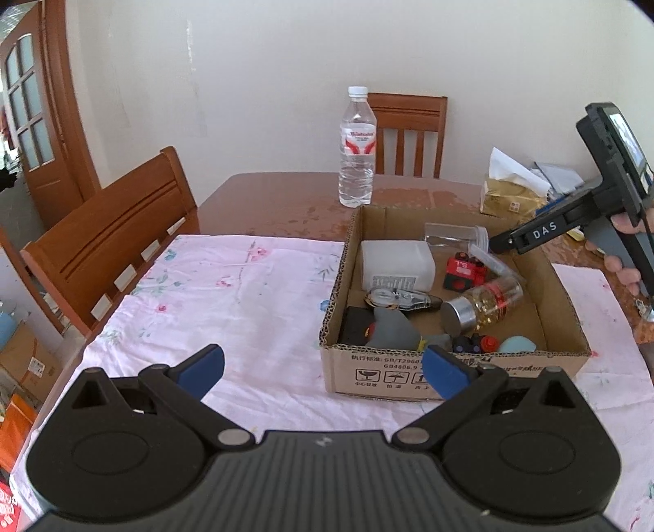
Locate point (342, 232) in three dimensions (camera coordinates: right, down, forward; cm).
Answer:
(3.1, -6.8, 49.0)

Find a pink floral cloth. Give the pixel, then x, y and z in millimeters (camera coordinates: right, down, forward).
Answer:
(229,295), at (-121, 26, 380)

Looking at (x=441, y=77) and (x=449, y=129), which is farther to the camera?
(x=449, y=129)

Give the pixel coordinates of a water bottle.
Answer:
[358,147]

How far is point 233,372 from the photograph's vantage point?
0.291m

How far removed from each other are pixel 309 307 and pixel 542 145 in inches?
54.56

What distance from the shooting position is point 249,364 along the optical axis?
30.0 cm

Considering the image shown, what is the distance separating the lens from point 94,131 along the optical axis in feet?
4.338

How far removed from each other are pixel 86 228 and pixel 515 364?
61.3 centimetres

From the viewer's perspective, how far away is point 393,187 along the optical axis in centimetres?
61.7

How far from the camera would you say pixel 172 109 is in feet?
4.033

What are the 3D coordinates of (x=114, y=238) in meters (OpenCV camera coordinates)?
(-0.382, -0.067, 0.458)

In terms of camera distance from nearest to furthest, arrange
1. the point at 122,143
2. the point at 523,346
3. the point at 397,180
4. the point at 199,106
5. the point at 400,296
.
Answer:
1. the point at 523,346
2. the point at 400,296
3. the point at 397,180
4. the point at 199,106
5. the point at 122,143

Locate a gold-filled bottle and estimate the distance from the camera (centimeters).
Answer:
[484, 305], 27.2 centimeters

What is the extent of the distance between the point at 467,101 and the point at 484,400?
52.66 inches

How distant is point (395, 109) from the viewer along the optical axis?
3.498ft

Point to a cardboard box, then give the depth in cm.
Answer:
(400,386), 24.5 cm

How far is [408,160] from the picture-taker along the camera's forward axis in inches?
46.93

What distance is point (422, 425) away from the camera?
0.209 feet

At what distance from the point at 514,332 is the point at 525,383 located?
0.260 metres

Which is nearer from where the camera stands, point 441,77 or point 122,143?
point 441,77
